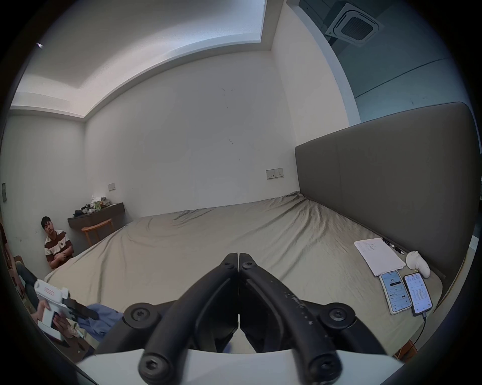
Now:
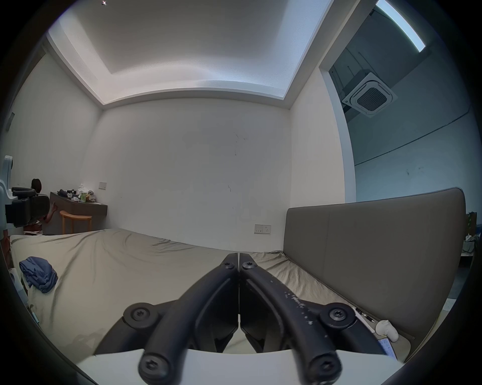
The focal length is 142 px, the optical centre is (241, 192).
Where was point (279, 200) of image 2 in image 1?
[284, 141]
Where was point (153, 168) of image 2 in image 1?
[151, 149]
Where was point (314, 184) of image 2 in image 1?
[314, 115]
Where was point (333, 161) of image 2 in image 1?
[327, 88]
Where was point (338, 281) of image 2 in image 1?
[359, 211]
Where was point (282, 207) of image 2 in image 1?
[288, 146]
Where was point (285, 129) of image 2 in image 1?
[270, 70]
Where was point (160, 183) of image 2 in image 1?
[163, 160]
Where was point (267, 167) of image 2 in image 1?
[263, 111]
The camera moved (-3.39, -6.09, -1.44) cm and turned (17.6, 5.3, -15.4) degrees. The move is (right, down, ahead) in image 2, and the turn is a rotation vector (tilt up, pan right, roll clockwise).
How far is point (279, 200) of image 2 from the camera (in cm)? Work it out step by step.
Match in image 1: (284, 141)
Lens distortion: small
Without the rotation = (284, 141) rotated by (-17.6, -5.3, 15.4) degrees = (274, 197)
Parallax in x = 274 - 279 = -5 px, too small to triangulate
Estimated depth ~ 154.0 cm
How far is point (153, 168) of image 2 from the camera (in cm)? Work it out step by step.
Match in image 1: (151, 149)
Lens distortion: too large to triangulate
Estimated depth ~ 147.2 cm
